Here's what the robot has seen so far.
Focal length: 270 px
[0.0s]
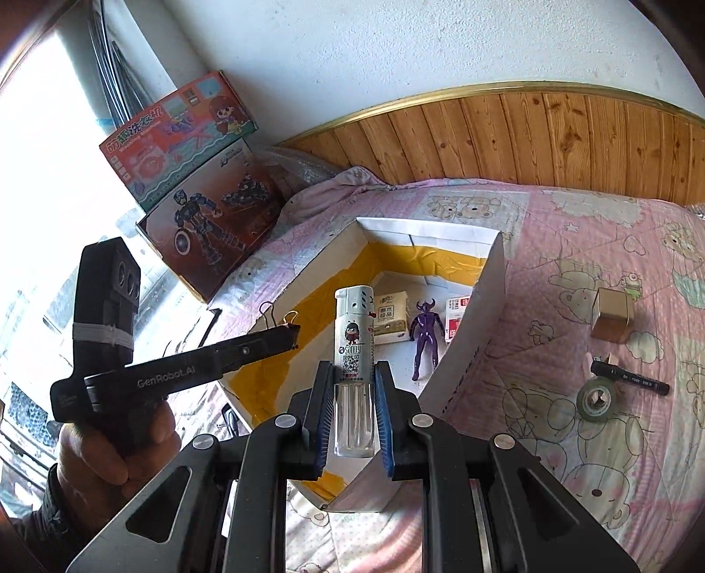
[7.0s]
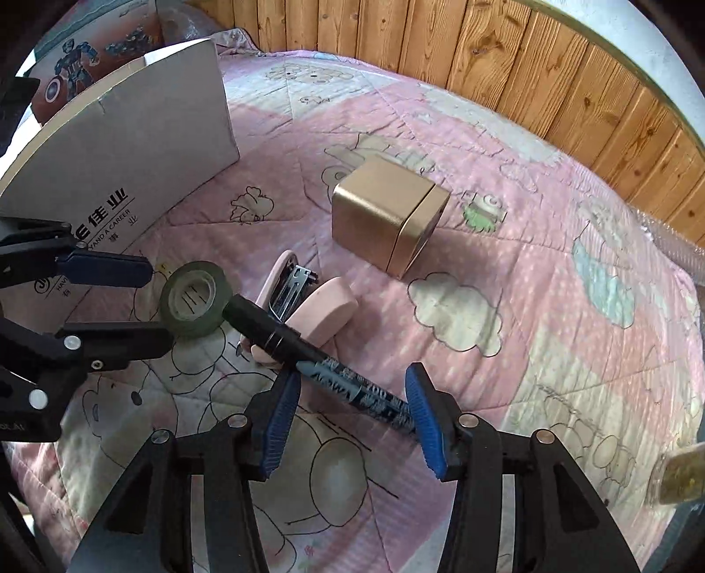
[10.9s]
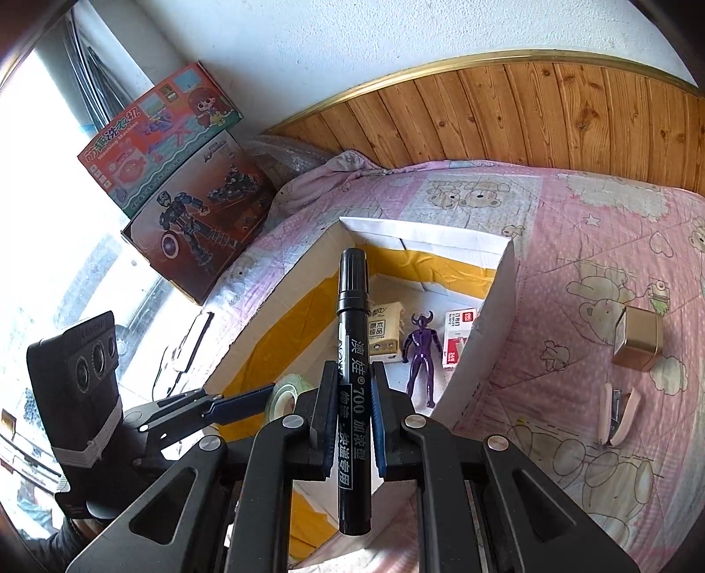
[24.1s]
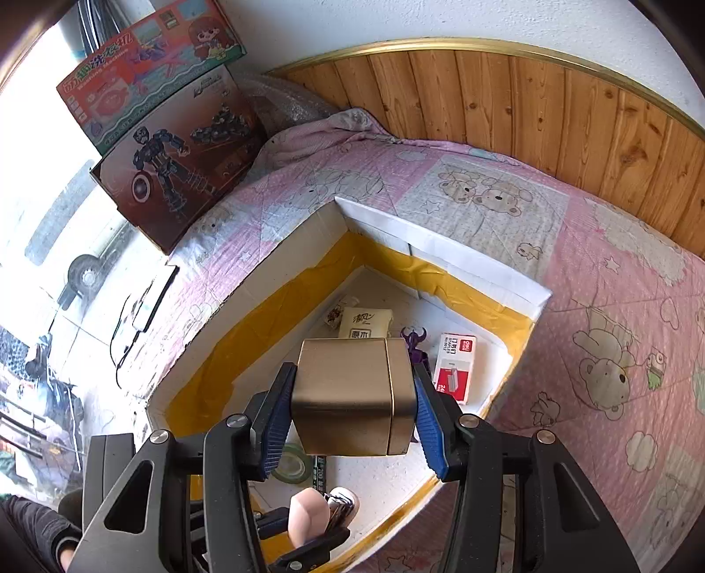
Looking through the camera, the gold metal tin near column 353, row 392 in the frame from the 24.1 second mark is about 10.3 cm away.
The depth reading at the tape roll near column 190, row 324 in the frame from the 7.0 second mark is 13.3 cm.
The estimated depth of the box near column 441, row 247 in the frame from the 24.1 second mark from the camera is 20.2 cm.
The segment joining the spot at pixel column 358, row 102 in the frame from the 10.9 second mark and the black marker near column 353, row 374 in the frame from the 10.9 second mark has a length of 61.2 cm.
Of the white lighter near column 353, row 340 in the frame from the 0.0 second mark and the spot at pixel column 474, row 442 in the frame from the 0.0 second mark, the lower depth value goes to the spot at pixel column 474, row 442 in the frame from the 0.0 second mark.
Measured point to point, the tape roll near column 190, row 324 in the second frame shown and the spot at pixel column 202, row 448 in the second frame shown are 8.8 cm apart.
